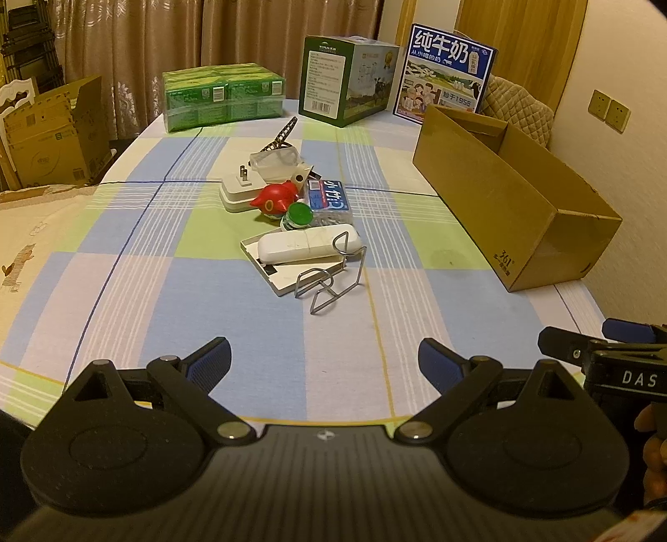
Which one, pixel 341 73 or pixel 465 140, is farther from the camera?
pixel 341 73

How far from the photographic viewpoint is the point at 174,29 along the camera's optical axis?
1.096 metres

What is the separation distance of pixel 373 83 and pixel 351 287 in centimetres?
59.4

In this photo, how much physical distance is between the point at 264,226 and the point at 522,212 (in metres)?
0.319

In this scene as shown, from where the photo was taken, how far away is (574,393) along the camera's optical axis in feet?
0.198

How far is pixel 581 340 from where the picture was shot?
134 millimetres

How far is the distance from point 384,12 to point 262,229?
56.59 inches

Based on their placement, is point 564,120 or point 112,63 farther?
point 112,63

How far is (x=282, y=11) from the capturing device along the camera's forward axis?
1.133 m

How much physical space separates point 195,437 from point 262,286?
26.4 centimetres

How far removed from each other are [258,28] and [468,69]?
116.2cm

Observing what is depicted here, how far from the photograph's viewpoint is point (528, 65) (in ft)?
2.261

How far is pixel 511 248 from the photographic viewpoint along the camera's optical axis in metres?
0.341

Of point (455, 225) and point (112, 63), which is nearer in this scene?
point (455, 225)

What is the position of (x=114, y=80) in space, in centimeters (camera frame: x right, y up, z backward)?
(-116.2, 102.0, -118.8)

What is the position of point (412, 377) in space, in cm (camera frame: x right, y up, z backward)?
(7.8, -10.0, -26.0)

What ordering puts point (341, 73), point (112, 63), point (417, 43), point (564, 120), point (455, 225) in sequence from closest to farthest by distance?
point (455, 225) < point (341, 73) < point (417, 43) < point (564, 120) < point (112, 63)

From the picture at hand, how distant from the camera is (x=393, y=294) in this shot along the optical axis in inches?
13.00

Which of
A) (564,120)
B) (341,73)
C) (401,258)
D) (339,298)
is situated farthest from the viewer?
(564,120)

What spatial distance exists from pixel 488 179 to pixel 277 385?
35.7 centimetres

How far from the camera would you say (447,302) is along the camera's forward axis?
0.330 m

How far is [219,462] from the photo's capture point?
0.049 meters

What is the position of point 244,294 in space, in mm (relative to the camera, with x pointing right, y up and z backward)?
(-81, -29, -304)
